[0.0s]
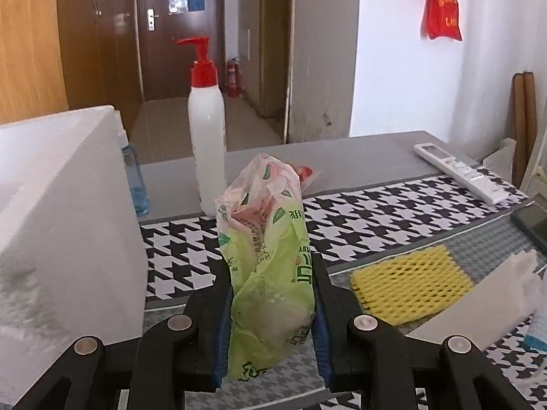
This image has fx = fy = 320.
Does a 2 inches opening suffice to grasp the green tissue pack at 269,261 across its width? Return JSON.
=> {"value": true}
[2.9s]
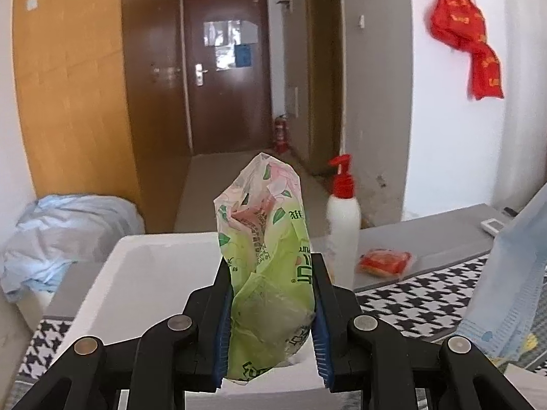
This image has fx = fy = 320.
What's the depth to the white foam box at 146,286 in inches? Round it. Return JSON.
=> {"value_in": 11}
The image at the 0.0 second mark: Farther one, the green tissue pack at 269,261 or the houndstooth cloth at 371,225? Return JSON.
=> {"value": "houndstooth cloth"}
